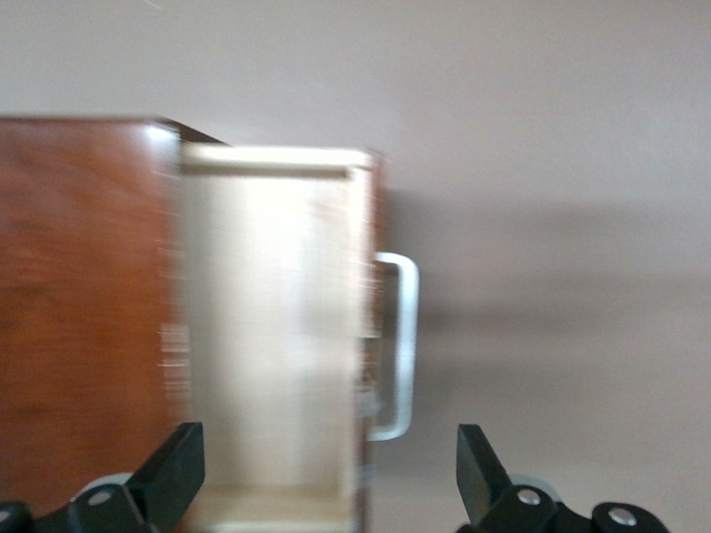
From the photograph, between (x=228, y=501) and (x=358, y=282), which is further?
(x=228, y=501)

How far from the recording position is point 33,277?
0.298 meters

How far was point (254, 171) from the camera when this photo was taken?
1.180 feet

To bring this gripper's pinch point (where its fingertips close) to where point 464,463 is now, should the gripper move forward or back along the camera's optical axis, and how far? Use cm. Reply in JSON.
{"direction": "back", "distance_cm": 2.9}

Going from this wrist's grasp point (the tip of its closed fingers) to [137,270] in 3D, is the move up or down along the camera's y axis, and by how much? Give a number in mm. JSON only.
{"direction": "up", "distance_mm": 63}

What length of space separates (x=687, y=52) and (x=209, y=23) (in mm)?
523

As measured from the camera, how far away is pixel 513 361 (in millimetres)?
521

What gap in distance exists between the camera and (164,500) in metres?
0.122

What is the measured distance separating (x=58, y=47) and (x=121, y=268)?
34.2 centimetres

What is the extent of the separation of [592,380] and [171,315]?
485 mm

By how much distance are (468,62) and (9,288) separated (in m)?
0.471

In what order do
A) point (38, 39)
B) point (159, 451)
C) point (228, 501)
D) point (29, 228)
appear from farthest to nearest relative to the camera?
point (38, 39) → point (228, 501) → point (29, 228) → point (159, 451)

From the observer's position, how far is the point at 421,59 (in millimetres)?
471

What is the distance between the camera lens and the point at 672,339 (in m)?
0.514

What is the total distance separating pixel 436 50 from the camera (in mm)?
470

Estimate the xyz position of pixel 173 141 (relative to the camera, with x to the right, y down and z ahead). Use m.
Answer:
(-0.125, -0.088, 0.289)

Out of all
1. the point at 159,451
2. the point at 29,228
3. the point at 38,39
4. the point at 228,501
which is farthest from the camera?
the point at 38,39

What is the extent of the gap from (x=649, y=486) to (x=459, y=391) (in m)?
0.278

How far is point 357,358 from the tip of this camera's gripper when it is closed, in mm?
194

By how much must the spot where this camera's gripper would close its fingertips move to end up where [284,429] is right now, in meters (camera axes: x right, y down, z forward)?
(-0.060, 0.088, 0.245)

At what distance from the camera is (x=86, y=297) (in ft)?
0.986

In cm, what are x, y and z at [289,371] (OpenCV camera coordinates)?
(-6.5, 9.3, 40.1)

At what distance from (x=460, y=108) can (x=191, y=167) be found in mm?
301

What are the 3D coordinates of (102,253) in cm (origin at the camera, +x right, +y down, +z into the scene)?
(-17.7, -1.2, 29.6)

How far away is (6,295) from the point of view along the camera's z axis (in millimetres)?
301

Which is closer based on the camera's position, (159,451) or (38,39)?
(159,451)

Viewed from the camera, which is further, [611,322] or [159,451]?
[611,322]
